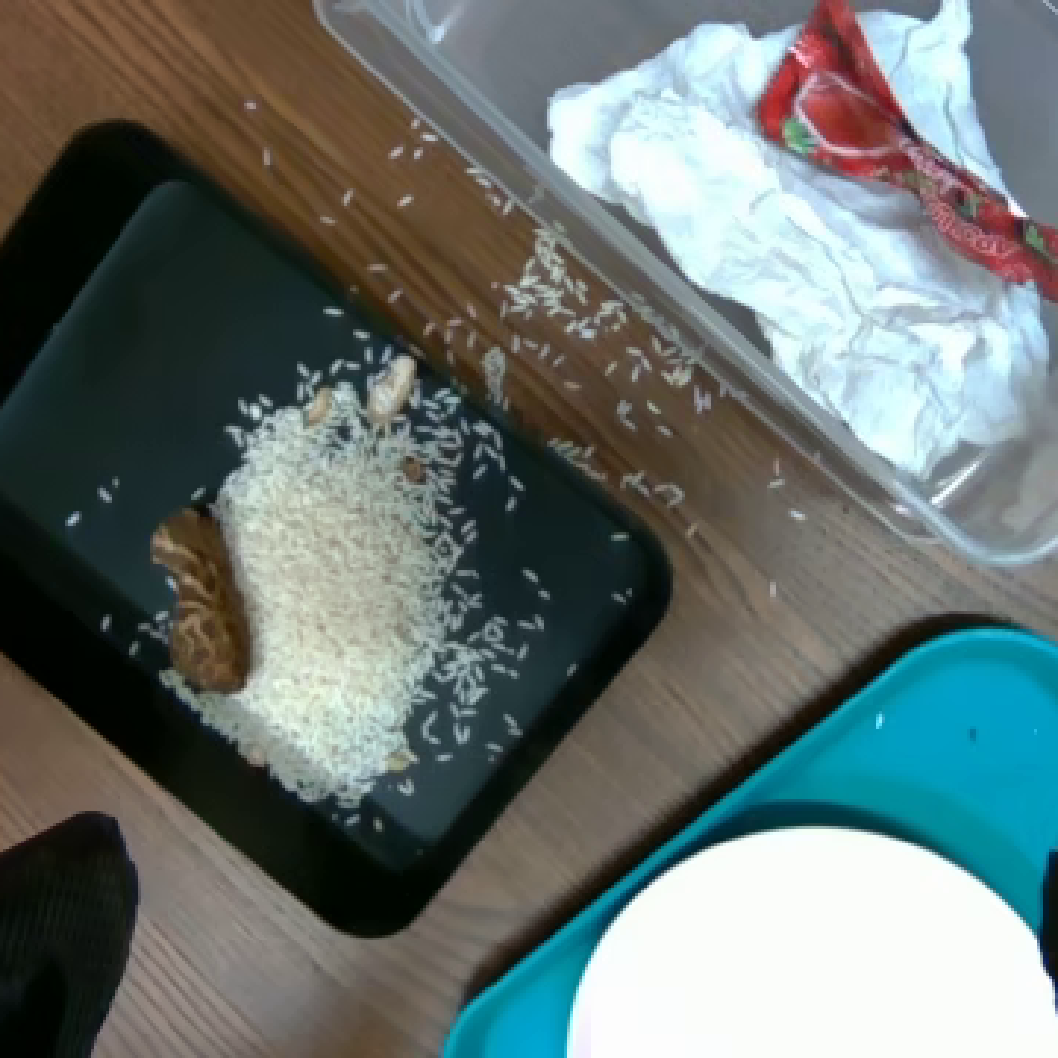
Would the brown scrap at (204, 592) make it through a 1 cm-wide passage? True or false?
False.
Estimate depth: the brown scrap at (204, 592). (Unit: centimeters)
36
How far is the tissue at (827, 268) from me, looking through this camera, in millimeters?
311
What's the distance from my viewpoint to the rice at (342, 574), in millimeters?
373
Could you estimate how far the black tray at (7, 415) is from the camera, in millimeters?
383
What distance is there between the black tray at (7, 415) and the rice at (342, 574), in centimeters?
15
